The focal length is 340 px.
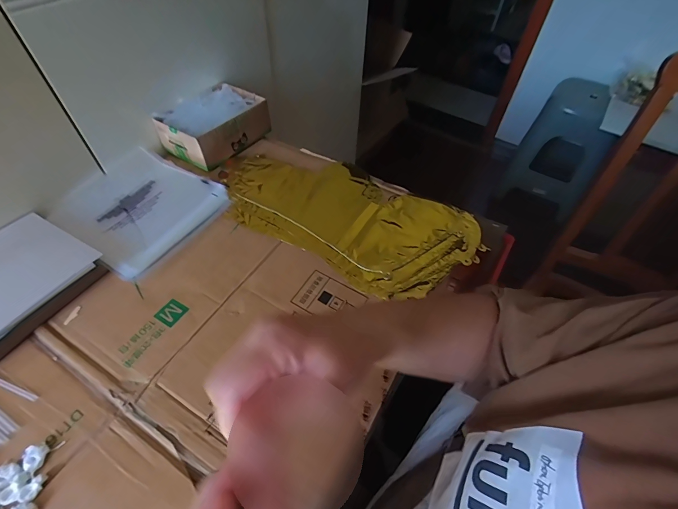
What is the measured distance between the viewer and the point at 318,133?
1323 mm

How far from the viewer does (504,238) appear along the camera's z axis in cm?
95.4

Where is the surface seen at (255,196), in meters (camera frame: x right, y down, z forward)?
(-0.151, -0.104, 0.620)

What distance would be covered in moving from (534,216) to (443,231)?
30.83 inches

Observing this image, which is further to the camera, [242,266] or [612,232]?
[612,232]

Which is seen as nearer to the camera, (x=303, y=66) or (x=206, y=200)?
(x=206, y=200)

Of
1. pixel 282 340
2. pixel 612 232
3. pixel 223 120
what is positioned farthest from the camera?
pixel 612 232

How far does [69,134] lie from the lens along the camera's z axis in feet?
1.917

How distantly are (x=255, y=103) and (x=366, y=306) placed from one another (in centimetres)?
56.9

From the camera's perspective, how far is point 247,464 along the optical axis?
19.6cm

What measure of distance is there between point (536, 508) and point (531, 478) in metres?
0.015

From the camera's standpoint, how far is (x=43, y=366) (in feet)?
1.378

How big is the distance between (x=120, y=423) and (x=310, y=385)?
12.14 inches

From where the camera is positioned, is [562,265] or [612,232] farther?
[612,232]

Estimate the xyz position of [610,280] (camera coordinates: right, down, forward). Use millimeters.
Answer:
(793, 76, 1001)

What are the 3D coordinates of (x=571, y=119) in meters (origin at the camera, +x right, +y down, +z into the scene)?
(1.273, -0.740, 1.875)

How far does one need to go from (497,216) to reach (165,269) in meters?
1.067

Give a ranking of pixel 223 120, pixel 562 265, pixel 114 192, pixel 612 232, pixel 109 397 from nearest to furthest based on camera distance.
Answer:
pixel 109 397 → pixel 114 192 → pixel 223 120 → pixel 562 265 → pixel 612 232

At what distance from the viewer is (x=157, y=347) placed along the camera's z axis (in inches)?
17.07

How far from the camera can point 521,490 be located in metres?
0.215

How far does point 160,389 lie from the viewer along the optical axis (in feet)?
1.321

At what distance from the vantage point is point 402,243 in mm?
563

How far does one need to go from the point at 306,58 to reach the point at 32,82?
0.776 meters
